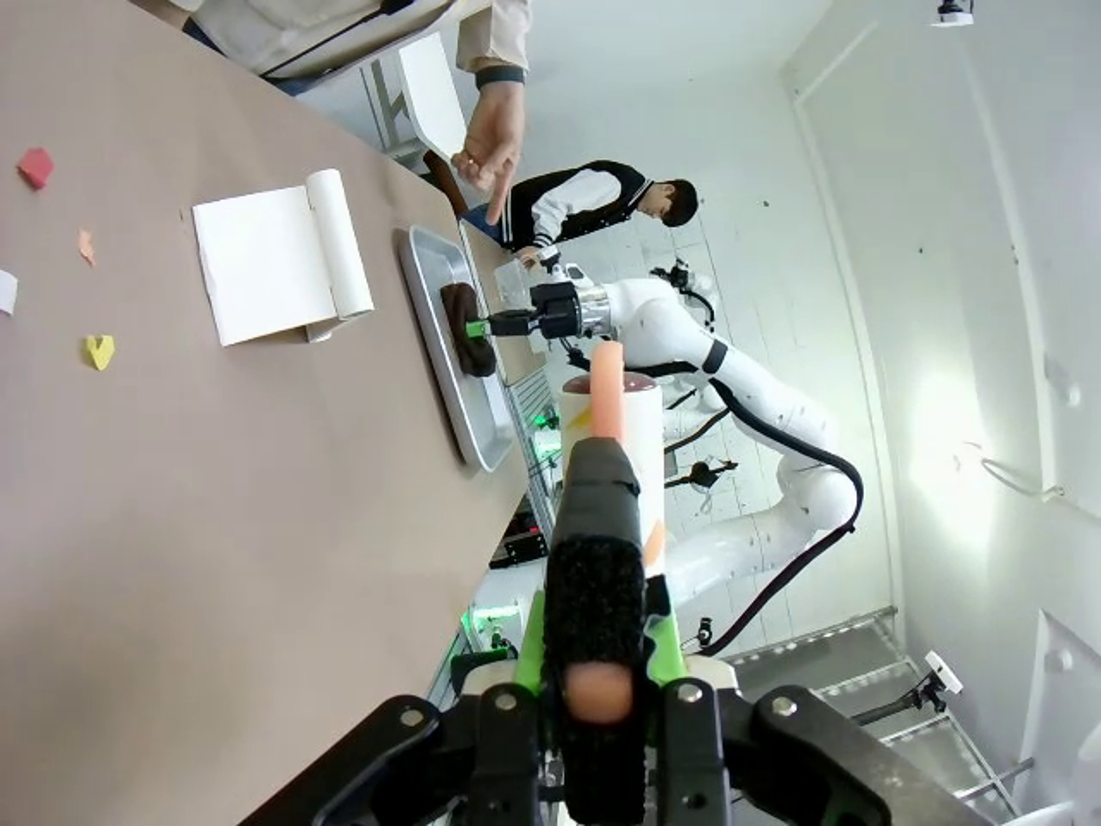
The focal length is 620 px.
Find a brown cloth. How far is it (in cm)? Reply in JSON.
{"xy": [460, 300], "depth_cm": 96.2}
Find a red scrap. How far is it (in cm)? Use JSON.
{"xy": [36, 176], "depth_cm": 21.8}
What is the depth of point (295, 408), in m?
0.453
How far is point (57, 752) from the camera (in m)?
0.170
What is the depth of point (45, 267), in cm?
22.8
